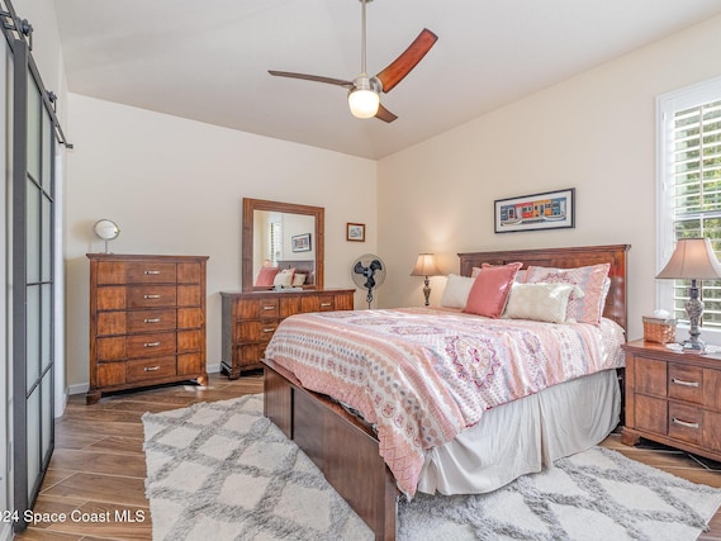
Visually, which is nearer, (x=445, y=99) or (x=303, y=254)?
(x=445, y=99)

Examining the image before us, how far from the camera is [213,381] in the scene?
4038 mm

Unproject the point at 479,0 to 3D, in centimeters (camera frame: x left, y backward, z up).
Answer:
(-83, -263, 188)

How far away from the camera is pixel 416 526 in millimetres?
1686

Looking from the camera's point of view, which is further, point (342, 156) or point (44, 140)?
point (342, 156)

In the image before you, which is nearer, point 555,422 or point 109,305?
point 555,422

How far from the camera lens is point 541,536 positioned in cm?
160

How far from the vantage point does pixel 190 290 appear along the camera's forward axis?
3.85 meters

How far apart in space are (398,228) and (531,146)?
2.15 metres

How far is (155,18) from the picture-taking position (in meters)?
2.86

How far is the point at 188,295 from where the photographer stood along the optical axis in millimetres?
3842

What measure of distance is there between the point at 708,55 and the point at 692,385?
2205 millimetres

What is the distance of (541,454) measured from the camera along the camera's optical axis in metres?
2.16

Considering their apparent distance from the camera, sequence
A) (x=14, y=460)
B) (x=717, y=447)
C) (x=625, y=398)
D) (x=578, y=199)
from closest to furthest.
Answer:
(x=14, y=460), (x=717, y=447), (x=625, y=398), (x=578, y=199)

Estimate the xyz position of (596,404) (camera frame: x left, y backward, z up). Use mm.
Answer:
(-1596, -2525, -907)

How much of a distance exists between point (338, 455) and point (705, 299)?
263cm

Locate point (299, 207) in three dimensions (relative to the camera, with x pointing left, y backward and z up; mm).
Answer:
(772, -4982, 817)

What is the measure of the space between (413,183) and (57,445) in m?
4.31

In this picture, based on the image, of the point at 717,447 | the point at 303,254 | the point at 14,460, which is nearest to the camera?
the point at 14,460

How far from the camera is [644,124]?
9.28 feet

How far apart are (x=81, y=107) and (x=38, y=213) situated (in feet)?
7.59

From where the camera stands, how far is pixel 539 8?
261cm

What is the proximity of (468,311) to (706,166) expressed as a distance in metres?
1.92
